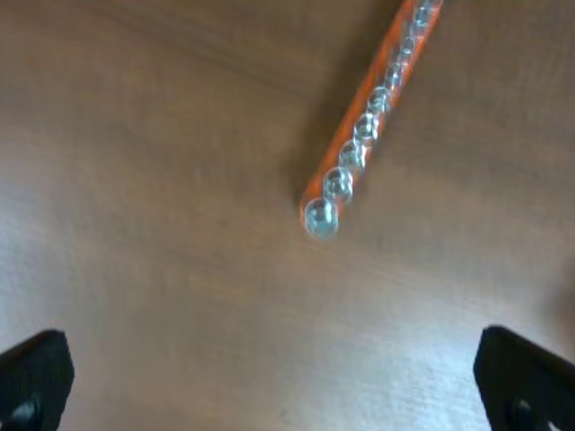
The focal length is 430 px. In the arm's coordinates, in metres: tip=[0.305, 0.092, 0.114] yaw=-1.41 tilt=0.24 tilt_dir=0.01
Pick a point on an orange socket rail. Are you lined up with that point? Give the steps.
Orange socket rail: pixel (326, 196)
Going straight down, the gripper lands at: (266, 211)
Gap right in the image ≈ 0.027 m
Gap up in the image ≈ 0.011 m
Image right, in the arm's axes = (cos(yaw), sin(yaw)) = (cos(-1.41), sin(-1.41)) = (0.160, -0.987)
Image up, in the arm's axes = (-sin(yaw), cos(yaw)) = (0.987, 0.160)
Move = gap right × image right + gap up × image up = 0.027 × (0.160, -0.987) + 0.011 × (0.987, 0.160) = (0.015, -0.025) m
New position = tip + move = (0.305, 0.092) + (0.015, -0.025) = (0.320, 0.067) m
Length of the move = √(0.015² + (-0.025)²) = 0.029 m
Lined up (within 0.02 m)? 0.029 ≥ 0.02, so no
